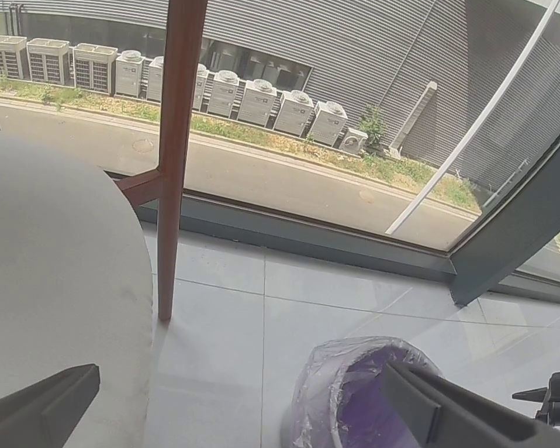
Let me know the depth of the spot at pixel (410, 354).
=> 436 millimetres.
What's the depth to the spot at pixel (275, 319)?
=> 661 millimetres.
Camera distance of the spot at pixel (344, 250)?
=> 809 millimetres.
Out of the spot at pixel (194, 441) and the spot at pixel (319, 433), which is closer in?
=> The spot at pixel (319, 433).
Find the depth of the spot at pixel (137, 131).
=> 605 millimetres.
